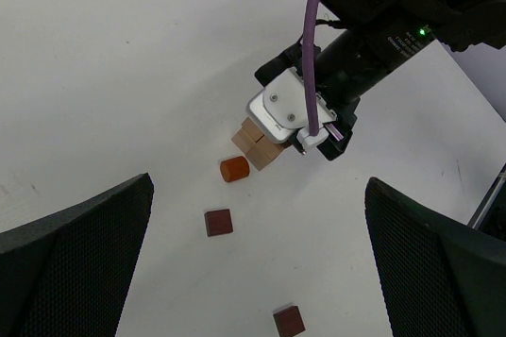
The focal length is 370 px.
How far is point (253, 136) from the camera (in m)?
0.477
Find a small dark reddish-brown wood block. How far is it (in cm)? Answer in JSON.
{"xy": [289, 324], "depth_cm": 44.5}
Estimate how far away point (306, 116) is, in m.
0.282
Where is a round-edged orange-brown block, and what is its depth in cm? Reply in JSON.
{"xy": [235, 169], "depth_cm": 47.6}
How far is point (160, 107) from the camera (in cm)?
49.5
